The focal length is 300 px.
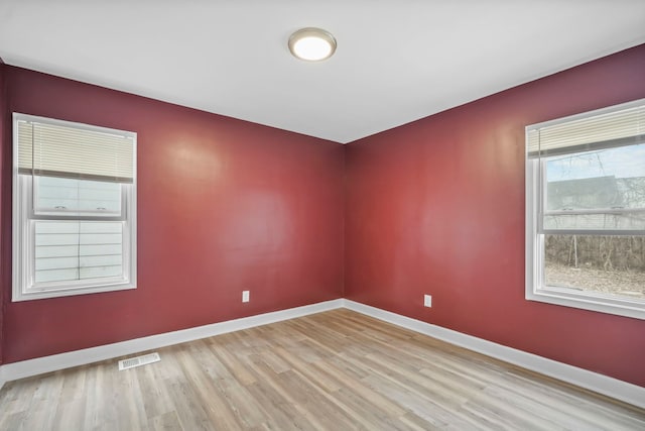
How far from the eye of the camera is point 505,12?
1.78m

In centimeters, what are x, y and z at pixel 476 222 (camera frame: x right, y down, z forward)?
(155, 7, 298)

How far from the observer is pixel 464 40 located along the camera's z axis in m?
2.05

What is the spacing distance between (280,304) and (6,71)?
3.39 m

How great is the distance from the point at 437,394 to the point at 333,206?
9.22 feet

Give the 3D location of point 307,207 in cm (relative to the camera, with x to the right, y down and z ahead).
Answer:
(-21, -11, 420)

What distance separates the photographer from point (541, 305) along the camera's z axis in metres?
2.50

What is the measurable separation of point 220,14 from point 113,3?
59cm

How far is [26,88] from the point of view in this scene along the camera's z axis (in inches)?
95.2

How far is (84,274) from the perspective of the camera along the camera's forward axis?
105 inches

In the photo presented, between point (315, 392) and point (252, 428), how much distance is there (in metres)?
0.55

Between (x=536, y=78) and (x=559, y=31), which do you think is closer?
(x=559, y=31)

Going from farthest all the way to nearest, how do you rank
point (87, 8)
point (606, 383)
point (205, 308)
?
point (205, 308), point (606, 383), point (87, 8)

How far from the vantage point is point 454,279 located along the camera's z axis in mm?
3139

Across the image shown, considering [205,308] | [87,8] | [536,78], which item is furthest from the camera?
[205,308]

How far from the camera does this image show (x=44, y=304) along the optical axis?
245cm

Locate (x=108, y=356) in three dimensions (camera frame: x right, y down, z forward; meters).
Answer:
(-1.95, 1.28, 2.69)

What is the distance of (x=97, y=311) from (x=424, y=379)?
9.51 ft

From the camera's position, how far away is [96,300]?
265cm

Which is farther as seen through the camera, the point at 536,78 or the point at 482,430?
the point at 536,78

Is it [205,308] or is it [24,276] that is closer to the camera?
[24,276]

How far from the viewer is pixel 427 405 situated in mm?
2047

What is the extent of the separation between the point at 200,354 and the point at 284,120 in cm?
272
